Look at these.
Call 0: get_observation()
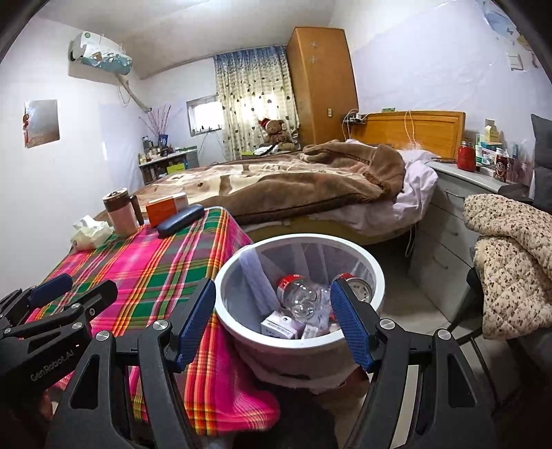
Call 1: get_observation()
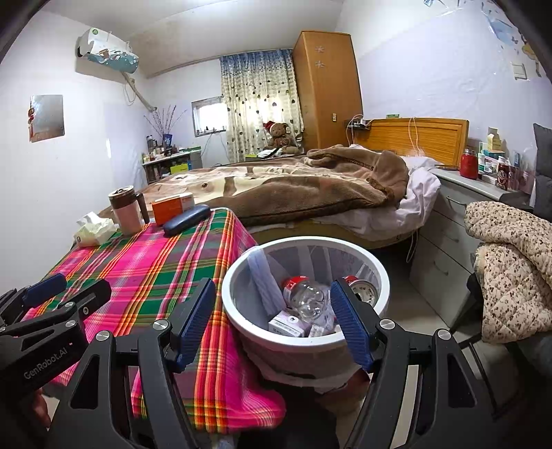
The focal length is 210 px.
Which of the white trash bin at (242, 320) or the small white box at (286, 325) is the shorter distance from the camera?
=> the white trash bin
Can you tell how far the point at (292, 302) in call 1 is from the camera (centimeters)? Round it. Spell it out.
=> thirty-one centimetres
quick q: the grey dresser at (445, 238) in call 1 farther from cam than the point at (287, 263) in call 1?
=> yes
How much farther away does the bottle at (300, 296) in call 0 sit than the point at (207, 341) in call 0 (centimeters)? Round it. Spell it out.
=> eight centimetres
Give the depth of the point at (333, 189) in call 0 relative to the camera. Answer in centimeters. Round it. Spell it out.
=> seventy-three centimetres
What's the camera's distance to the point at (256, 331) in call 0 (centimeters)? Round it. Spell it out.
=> thirty-two centimetres
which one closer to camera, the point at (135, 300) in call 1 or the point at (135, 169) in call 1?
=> the point at (135, 300) in call 1
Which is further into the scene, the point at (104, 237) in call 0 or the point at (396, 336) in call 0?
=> the point at (104, 237) in call 0
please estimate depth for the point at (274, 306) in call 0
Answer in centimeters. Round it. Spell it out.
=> thirty-three centimetres
